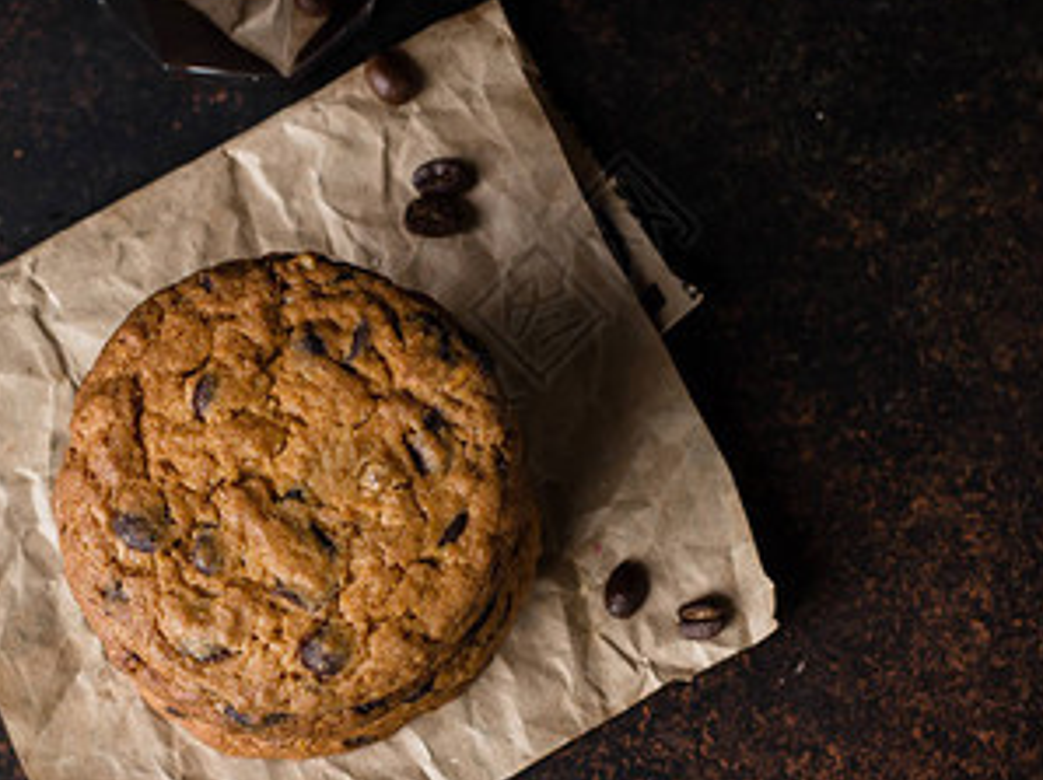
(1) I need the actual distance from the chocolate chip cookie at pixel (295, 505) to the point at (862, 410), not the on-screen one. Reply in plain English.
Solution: Going straight from the chocolate chip cookie at pixel (295, 505) to the point at (862, 410) covers 12.9cm.
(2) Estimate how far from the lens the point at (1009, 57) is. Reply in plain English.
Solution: The distance between the camera and the point at (1009, 57) comes out to 42.4cm.
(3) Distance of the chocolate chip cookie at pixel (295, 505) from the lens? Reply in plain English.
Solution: The distance from the camera to the chocolate chip cookie at pixel (295, 505) is 35.1cm.
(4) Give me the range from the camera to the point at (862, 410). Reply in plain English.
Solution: The camera sees the point at (862, 410) at a depth of 41.8cm.
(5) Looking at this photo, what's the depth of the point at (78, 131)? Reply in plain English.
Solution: The z-distance from the camera to the point at (78, 131) is 41.9cm.
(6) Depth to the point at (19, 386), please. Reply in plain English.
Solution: The image puts the point at (19, 386) at a depth of 40.4cm.
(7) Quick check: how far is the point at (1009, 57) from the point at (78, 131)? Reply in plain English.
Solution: The direct distance between the point at (1009, 57) and the point at (78, 131) works out to 19.3cm.
